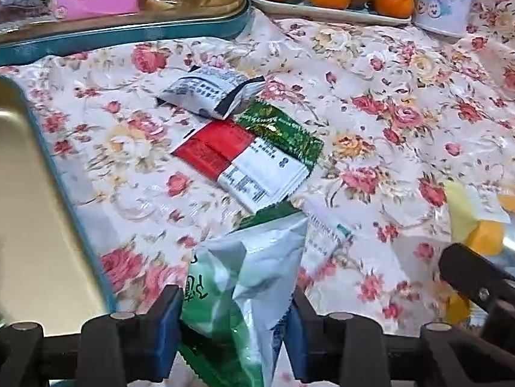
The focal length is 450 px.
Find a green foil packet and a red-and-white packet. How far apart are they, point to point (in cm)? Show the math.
Green foil packet: pixel (280, 131), depth ~ 28.3 cm
Red-and-white packet: pixel (237, 160), depth ~ 27.3 cm
Difference across the image ~ 3.3 cm
Depth difference = 28.3 - 27.3 = 1.0 cm
Distance = sqrt(difference across the image**2 + depth difference**2) = sqrt(3.3**2 + 1.0**2) = 3.4 cm
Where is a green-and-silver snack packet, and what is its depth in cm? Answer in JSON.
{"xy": [248, 274], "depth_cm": 12.1}
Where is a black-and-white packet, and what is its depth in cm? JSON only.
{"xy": [206, 88], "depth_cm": 28.8}
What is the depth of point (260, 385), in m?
0.116
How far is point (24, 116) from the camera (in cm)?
26.9
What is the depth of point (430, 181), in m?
0.298
